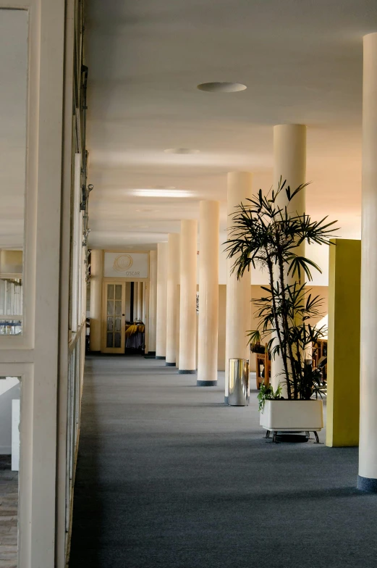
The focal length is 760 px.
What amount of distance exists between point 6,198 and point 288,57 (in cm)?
445

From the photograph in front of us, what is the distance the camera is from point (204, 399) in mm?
11719

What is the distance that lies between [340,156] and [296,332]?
362 cm

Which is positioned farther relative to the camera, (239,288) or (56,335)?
(239,288)

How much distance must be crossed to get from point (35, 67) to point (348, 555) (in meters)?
2.91

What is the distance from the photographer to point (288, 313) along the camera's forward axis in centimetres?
753

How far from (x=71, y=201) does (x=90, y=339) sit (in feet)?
72.6

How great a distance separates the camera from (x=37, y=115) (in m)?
2.52

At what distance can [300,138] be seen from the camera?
8.57 m

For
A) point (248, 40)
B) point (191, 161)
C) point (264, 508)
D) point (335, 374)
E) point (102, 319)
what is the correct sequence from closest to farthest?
point (264, 508), point (248, 40), point (335, 374), point (191, 161), point (102, 319)

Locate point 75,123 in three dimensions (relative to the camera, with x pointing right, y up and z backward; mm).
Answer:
(-566, 803, -3828)

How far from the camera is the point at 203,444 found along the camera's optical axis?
24.4 feet

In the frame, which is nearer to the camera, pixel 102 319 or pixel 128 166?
pixel 128 166

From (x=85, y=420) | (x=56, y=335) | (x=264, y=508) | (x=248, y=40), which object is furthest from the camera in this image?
(x=85, y=420)

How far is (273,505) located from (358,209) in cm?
1160

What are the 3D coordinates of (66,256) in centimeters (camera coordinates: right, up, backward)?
(-41, 9, -255)

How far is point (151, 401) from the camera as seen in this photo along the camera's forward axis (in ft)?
37.1

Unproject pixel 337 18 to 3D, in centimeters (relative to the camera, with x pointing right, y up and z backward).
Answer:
(108, 192, -552)

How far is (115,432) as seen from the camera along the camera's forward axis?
318 inches

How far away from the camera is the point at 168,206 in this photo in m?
15.1

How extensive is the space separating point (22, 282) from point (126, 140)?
23.2ft

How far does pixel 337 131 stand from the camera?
29.1ft

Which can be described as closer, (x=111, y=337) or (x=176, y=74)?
(x=176, y=74)
